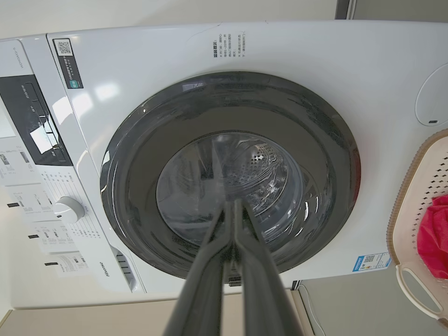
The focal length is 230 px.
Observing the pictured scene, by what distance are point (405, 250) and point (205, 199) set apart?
1.434 feet

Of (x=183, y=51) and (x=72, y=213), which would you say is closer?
(x=183, y=51)

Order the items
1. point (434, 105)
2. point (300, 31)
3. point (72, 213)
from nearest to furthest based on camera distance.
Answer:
point (300, 31)
point (434, 105)
point (72, 213)

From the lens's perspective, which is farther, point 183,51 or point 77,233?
point 77,233

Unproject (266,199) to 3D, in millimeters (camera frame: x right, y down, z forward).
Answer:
(98, 74, 528)

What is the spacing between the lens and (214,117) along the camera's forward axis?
0.356 m

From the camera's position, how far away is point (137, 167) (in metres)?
0.395

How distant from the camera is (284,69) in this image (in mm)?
352

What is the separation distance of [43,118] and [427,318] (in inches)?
37.75

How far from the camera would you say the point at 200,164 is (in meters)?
0.472

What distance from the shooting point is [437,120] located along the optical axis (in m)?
0.408

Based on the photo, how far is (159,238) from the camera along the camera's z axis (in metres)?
0.498

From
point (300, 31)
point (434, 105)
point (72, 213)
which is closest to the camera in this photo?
point (300, 31)

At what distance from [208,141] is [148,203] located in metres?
0.168

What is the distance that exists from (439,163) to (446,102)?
0.115 metres

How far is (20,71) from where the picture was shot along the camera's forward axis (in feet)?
1.137

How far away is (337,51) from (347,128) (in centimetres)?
12.1

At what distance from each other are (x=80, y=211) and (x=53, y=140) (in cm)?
16.0

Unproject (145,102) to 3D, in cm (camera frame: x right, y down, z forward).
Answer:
(-11.4, -9.4, 33.1)

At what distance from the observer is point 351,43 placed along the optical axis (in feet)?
1.097

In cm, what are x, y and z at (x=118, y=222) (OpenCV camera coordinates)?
(-20.4, 10.6, 44.9)

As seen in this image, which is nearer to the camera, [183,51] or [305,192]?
[183,51]

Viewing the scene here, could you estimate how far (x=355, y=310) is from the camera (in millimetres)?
878
